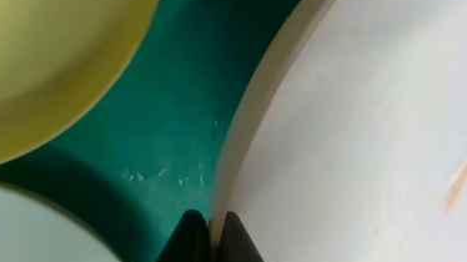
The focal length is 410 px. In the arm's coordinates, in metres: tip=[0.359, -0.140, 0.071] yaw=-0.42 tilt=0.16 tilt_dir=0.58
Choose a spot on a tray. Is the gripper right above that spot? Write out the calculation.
Tray: pixel (182, 111)
Spot straight below the gripper: (192, 112)
Gap right in the image ≈ -0.004 m
Gap up in the image ≈ 0.001 m
Image right, in the arm's axes = (cos(yaw), sin(yaw)) = (cos(-0.42), sin(-0.42)) = (0.913, -0.408)
Image up, in the arm's axes = (-sin(yaw), cos(yaw)) = (0.408, 0.913)
Move = gap right × image right + gap up × image up = -0.004 × (0.913, -0.408) + 0.001 × (0.408, 0.913) = (-0.003, 0.003) m
Goal = tip + move = (0.359, -0.140) + (-0.003, 0.003) = (0.356, -0.137) m
Distance to move = √((-0.003)² + 0.003²) = 0.004 m
Lined up (within 0.02 m)? 0.004 < 0.02, so yes
